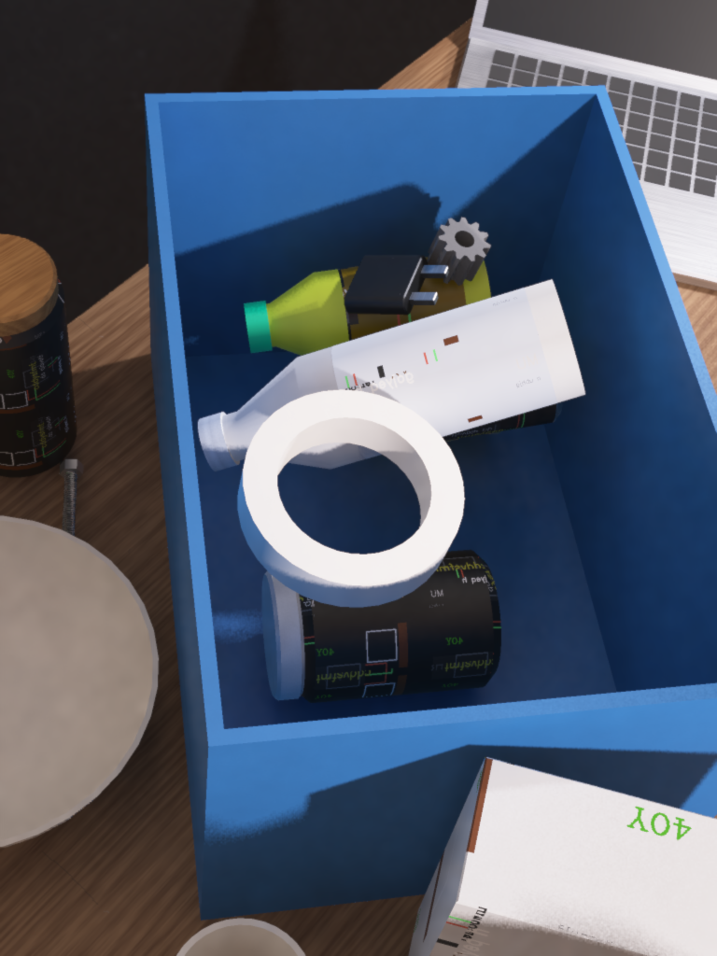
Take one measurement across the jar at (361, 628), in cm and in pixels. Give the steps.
True span: about 13.2 cm
Edge pixels: (263, 638), (499, 616)
Span in the image = sqrt((499 - 263)^2 + (638 - 616)^2) = 237 px
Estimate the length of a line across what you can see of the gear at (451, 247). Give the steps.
True span: about 3.1 cm
Edge pixels: (434, 239), (481, 263)
Span in the image = sqrt((481 - 434)^2 + (263 - 239)^2) = 53 px
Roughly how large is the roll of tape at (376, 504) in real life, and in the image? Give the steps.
True span: about 10.7 cm
Edge pixels: (241, 474), (458, 523)
Span in the image = sqrt((458 - 241)^2 + (523 - 474)^2) = 222 px
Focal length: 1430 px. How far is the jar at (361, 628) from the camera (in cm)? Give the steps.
Depth = focal length * true span / span in the image = 1430 * 13.2 / 237 = 79.6 cm
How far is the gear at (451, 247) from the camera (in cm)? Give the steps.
Depth = focal length * true span / span in the image = 1430 * 3.1 / 53 = 83.6 cm
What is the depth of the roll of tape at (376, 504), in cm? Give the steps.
Depth = focal length * true span / span in the image = 1430 * 10.7 / 222 = 68.9 cm
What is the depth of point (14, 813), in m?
0.750
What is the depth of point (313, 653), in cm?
76.0
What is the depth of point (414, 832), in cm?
68.0
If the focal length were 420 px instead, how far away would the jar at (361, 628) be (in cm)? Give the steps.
Depth = focal length * true span / span in the image = 420 * 13.2 / 237 = 23.4 cm
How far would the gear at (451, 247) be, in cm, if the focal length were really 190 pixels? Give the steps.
Depth = focal length * true span / span in the image = 190 * 3.1 / 53 = 11.1 cm
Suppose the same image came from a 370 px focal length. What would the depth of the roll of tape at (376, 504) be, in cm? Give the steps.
Depth = focal length * true span / span in the image = 370 * 10.7 / 222 = 17.8 cm
